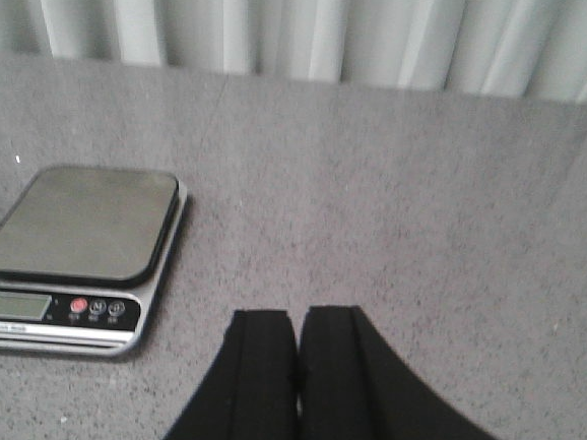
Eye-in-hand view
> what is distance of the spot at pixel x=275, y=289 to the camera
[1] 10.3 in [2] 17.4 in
[2]
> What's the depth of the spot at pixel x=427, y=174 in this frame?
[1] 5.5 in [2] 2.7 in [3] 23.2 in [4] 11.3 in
[3]
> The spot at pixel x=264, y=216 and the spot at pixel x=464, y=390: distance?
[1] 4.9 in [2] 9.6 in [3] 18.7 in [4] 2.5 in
[2]
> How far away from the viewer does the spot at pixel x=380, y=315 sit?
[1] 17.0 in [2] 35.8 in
[1]
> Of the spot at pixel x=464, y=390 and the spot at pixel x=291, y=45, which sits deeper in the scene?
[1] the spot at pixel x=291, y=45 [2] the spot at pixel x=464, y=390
[1]
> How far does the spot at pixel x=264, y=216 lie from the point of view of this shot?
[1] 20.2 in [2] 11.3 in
[1]
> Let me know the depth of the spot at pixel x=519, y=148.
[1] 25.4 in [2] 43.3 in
[1]
